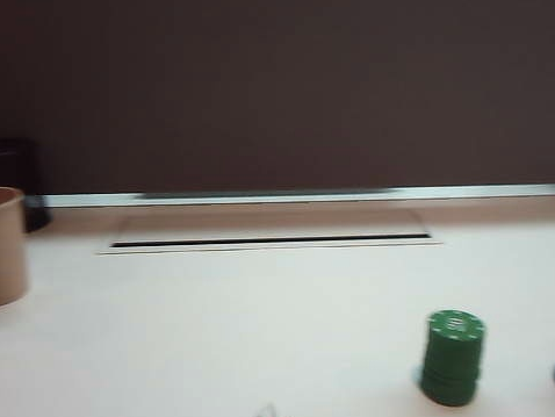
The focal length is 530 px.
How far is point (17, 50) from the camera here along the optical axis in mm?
643

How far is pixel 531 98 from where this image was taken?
678 mm

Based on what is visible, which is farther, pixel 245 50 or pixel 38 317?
pixel 245 50

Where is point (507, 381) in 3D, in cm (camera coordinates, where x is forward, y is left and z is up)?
(36.7, -16.7, -12.6)

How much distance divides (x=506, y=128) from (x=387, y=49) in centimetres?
19.8

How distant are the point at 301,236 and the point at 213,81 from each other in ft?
0.715

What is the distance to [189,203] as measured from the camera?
74.2cm

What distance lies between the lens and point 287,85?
66.5 centimetres

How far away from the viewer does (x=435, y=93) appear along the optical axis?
26.48 inches

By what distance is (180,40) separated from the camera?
0.641m

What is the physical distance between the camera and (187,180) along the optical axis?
0.711 meters

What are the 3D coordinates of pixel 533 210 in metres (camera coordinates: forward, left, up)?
(0.687, -0.345, -0.003)

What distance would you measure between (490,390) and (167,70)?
1.650 feet

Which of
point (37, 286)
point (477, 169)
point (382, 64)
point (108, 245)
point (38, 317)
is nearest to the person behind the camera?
point (38, 317)

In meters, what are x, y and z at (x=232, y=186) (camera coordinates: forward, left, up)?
(0.716, 0.059, 0.029)

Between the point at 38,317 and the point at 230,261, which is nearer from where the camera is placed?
the point at 38,317

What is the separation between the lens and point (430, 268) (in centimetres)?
53.8

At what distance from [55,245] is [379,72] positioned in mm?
435

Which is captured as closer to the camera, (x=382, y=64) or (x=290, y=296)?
(x=290, y=296)

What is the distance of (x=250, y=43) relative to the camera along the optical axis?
644mm

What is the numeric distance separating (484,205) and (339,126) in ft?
0.758

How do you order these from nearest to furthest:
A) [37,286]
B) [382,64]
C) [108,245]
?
[37,286]
[108,245]
[382,64]

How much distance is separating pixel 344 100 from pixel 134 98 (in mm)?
258
